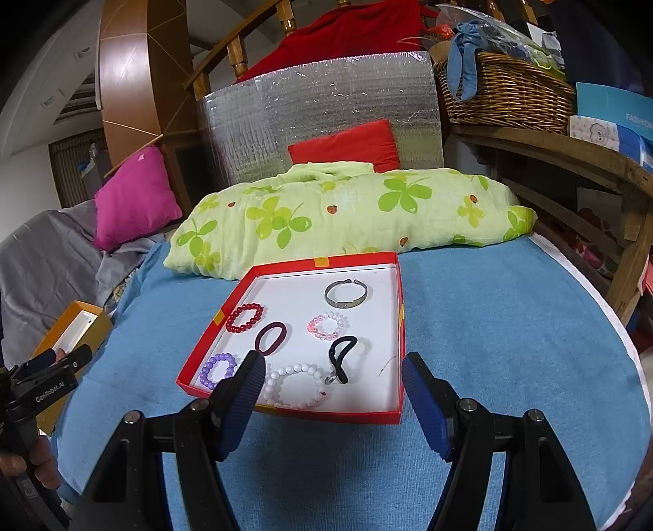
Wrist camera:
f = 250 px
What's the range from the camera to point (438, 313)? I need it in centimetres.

Approx. 31.1 centimeters

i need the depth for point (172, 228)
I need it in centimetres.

Approx. 77.6 centimeters

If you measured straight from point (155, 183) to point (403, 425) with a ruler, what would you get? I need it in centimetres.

Approx. 98.2 centimeters

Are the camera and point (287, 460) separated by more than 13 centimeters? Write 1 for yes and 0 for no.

1

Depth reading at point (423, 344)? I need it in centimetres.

Approx. 27.6 centimeters

